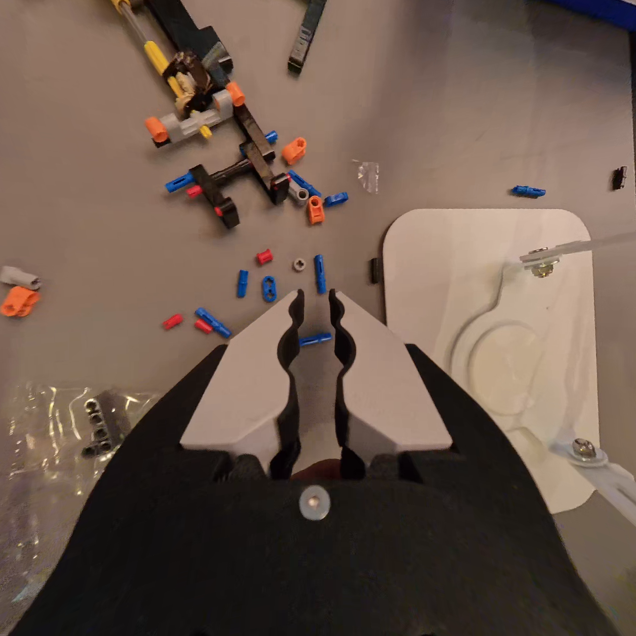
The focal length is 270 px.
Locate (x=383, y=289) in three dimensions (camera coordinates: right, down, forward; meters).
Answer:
(0.045, -0.019, 0.181)

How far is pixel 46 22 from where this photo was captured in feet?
0.474

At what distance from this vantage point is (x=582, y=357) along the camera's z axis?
0.664 feet

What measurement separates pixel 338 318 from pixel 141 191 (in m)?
0.136

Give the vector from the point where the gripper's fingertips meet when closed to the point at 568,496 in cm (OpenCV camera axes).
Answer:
(18.9, 15.0, 5.0)

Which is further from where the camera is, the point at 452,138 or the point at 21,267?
the point at 452,138

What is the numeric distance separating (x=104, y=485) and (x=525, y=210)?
264mm

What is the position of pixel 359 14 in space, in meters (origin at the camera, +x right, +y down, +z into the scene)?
(0.027, -0.199, 0.175)

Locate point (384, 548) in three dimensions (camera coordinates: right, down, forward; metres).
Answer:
(0.011, 0.038, 0.044)

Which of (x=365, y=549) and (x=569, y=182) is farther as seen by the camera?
(x=569, y=182)

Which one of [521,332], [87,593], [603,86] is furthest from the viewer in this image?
[603,86]

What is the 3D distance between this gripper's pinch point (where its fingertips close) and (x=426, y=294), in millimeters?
80

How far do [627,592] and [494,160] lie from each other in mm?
362

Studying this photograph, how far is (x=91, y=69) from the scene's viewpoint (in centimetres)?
14.9

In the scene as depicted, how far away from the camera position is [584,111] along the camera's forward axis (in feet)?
0.675

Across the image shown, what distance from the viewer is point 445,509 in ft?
0.160

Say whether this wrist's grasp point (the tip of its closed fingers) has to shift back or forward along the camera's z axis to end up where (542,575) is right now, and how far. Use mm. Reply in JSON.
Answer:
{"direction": "back", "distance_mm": 109}

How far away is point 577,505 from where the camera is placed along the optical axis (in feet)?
0.668

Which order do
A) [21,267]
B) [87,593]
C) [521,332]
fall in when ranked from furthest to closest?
[521,332] → [21,267] → [87,593]

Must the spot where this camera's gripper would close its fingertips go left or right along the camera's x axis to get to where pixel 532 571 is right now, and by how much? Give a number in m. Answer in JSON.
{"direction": "right", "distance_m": 0.033}

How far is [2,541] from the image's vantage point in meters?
0.143

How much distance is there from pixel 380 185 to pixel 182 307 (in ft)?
0.492

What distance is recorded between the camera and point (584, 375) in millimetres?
203

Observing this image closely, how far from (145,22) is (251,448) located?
0.234 meters

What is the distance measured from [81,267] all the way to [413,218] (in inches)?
8.00

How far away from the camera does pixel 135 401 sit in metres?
0.154

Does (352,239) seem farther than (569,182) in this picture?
No
